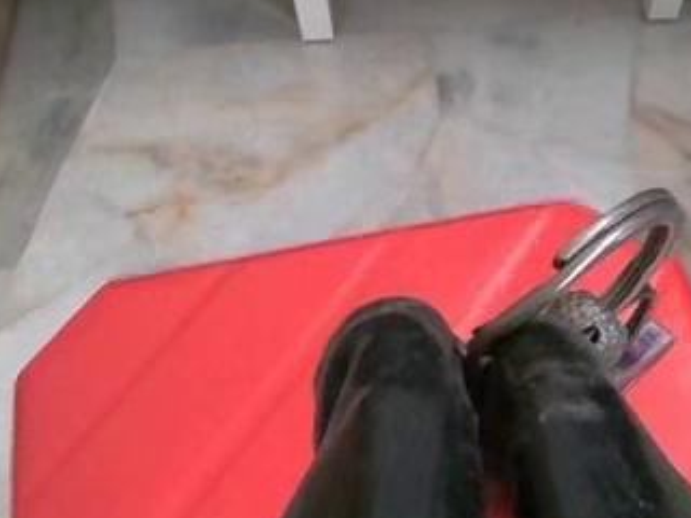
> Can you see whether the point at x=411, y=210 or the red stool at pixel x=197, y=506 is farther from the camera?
The point at x=411, y=210.
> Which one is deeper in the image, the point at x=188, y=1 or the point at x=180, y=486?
The point at x=188, y=1.
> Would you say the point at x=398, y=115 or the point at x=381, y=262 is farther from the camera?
The point at x=398, y=115.
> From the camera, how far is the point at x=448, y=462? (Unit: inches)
About 2.5 inches.
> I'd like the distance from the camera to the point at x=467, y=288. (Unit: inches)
About 13.2 inches.
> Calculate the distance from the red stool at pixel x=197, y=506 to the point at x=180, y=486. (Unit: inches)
About 0.4 inches.
